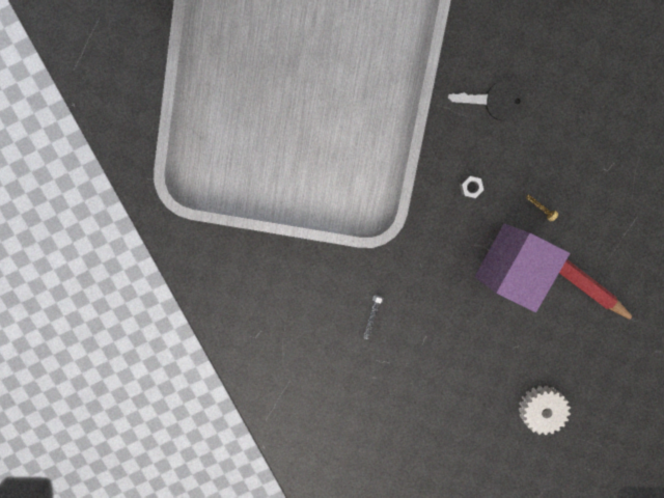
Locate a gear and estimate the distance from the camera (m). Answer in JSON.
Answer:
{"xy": [549, 415], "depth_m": 0.386}

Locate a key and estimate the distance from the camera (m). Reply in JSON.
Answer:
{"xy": [497, 100], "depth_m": 0.347}

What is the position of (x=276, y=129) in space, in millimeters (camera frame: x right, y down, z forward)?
(-35, -76, 343)

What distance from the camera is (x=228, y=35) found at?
13.04 inches

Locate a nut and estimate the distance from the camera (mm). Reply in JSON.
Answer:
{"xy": [475, 191], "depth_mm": 357}

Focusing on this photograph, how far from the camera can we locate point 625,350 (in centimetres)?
38.8

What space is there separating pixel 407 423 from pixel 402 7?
0.281 metres

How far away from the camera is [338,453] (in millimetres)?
390

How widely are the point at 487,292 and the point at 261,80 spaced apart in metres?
0.206

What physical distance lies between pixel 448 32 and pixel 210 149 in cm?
16.8

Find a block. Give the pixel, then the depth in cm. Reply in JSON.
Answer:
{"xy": [521, 267], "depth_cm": 32.8}

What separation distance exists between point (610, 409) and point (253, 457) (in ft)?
3.311

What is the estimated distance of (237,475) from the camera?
1259mm

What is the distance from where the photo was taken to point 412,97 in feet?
1.129

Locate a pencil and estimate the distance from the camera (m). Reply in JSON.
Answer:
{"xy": [593, 289], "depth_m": 0.368}

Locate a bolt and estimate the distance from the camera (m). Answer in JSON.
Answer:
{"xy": [372, 314], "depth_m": 0.367}

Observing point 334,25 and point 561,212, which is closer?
point 334,25

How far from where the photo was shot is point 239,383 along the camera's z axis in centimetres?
37.6

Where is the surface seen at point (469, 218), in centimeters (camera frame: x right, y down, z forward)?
(9.2, -2.1, 36.4)

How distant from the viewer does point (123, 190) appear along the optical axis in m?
0.348

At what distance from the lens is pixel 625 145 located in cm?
36.1
